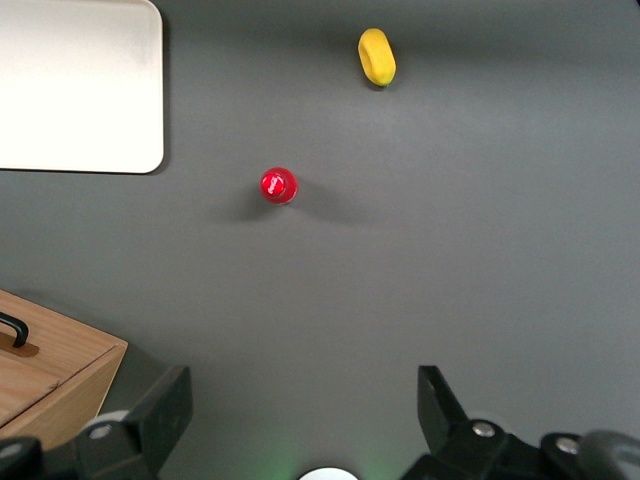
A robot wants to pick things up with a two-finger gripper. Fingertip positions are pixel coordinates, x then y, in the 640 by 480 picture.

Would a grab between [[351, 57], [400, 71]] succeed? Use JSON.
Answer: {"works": true}

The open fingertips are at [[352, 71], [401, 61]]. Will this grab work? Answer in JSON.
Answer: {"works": true}

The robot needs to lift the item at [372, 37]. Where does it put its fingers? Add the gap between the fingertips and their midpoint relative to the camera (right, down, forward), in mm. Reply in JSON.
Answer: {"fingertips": [[355, 69], [394, 49]], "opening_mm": 70, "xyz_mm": [80, -287, 608]}

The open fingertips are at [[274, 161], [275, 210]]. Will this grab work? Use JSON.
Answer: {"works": true}

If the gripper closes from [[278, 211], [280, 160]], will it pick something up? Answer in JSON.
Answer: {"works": true}

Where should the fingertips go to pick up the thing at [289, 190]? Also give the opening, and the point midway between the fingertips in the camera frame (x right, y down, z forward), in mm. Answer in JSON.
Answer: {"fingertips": [[261, 204], [293, 171]], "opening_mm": 59, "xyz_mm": [-60, -68, 498]}

